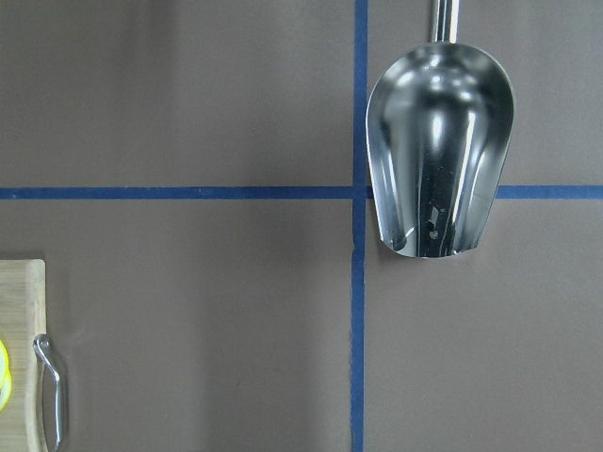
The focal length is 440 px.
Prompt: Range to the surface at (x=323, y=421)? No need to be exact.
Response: about 34 centimetres

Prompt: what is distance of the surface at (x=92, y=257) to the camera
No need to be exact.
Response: about 36 centimetres

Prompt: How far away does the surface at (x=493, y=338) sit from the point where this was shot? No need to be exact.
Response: about 32 centimetres

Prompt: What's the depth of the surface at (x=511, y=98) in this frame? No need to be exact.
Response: about 29 centimetres

